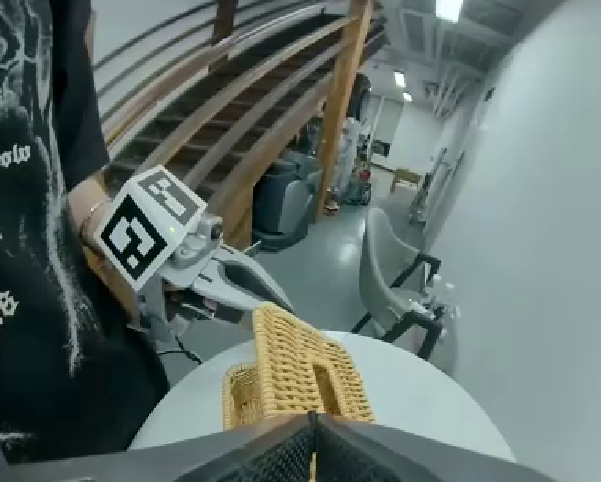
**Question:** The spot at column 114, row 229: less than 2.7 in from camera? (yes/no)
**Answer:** no

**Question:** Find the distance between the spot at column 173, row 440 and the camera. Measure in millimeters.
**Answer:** Looking through the camera, the spot at column 173, row 440 is about 197 mm away.

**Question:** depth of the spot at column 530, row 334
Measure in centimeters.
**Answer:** Seen from the camera, the spot at column 530, row 334 lies at a depth of 44.5 cm.

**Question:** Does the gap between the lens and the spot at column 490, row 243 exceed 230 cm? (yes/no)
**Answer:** no

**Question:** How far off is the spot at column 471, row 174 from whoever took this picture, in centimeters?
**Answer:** From where the picture was taken, the spot at column 471, row 174 is about 194.0 cm away.

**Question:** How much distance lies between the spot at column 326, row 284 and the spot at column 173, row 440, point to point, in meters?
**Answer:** The distance of the spot at column 326, row 284 from the spot at column 173, row 440 is about 1.692 m.

